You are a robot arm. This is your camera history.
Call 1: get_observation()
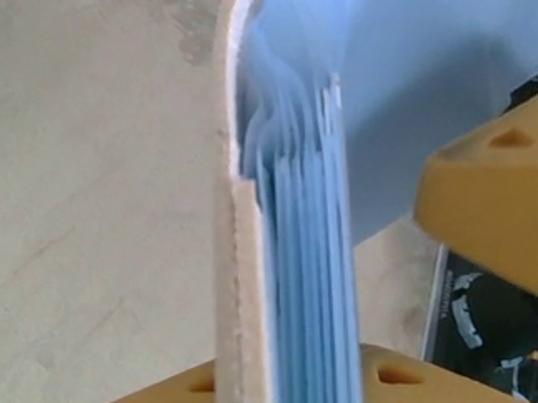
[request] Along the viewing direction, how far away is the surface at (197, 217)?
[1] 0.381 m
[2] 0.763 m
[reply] 1
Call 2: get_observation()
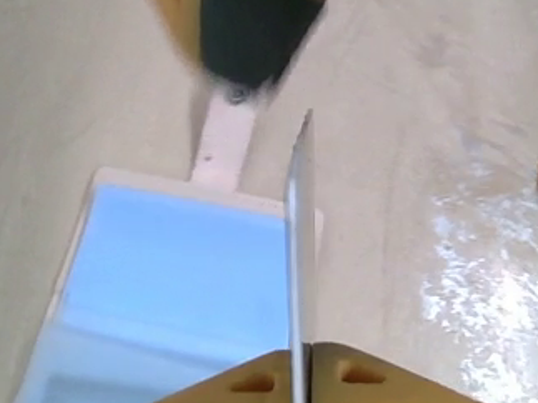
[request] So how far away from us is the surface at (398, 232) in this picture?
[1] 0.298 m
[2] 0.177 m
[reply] 1
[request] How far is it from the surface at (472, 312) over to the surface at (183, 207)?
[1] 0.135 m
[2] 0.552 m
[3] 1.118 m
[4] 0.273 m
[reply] 1
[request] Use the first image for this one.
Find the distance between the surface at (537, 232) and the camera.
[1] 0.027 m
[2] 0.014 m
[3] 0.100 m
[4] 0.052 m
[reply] 3
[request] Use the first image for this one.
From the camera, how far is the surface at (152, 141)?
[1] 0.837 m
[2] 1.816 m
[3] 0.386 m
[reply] 3
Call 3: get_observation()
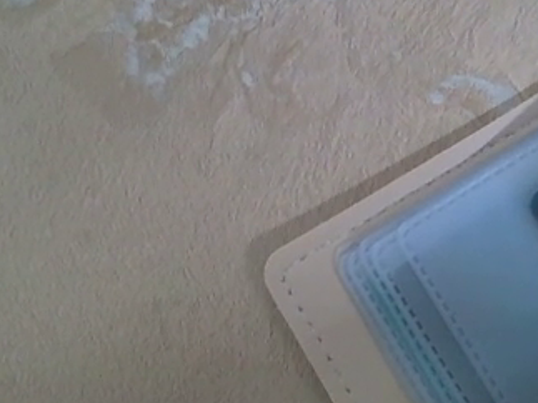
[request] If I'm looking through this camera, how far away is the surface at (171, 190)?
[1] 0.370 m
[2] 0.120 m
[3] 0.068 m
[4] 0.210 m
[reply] 2
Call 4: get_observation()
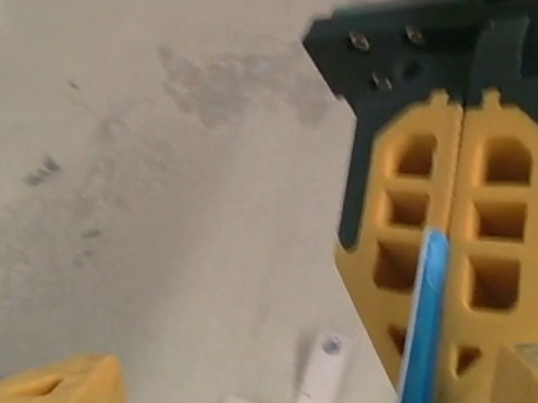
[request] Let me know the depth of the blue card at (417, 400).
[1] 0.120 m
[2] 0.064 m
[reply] 1
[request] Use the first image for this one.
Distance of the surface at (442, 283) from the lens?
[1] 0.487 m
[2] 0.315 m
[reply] 1
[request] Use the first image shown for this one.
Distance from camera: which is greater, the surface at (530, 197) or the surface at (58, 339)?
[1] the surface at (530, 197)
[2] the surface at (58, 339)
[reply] 2
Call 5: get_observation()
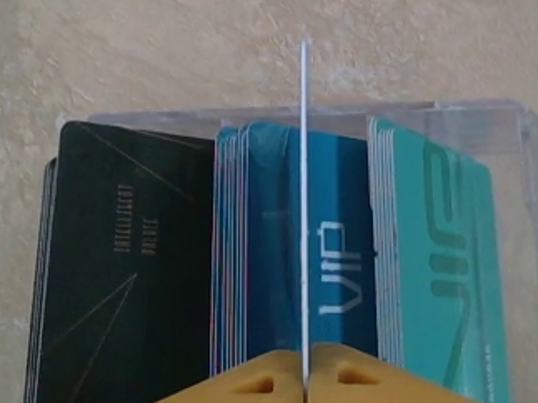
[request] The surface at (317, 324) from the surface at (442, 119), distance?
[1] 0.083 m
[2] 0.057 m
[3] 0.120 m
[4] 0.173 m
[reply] 1
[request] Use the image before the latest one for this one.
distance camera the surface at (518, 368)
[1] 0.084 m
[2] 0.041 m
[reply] 1
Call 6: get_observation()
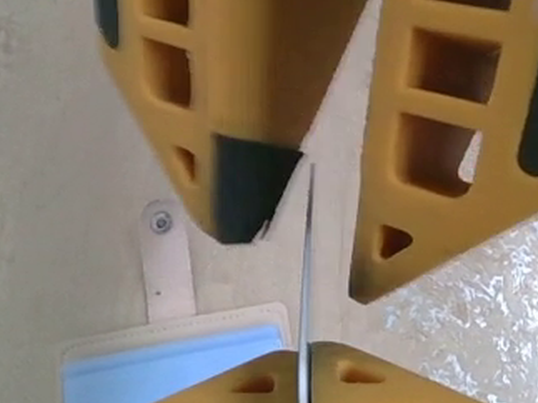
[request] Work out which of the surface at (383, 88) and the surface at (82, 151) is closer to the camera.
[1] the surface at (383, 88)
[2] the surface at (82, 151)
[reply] 1
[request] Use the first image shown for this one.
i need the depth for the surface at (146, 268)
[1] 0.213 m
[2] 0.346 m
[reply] 2
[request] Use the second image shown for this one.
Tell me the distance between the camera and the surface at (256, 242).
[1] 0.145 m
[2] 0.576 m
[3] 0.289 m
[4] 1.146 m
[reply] 3
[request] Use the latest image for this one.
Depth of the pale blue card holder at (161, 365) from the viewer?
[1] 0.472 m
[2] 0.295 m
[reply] 2
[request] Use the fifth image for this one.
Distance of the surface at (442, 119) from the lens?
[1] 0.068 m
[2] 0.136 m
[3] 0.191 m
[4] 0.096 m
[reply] 3
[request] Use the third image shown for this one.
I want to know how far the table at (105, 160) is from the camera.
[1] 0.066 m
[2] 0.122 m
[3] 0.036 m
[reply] 2
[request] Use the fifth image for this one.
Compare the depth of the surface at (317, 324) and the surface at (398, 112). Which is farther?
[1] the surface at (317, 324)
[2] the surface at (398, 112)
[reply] 2
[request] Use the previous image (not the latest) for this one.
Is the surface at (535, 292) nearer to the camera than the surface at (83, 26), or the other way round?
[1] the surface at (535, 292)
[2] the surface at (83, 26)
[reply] 1
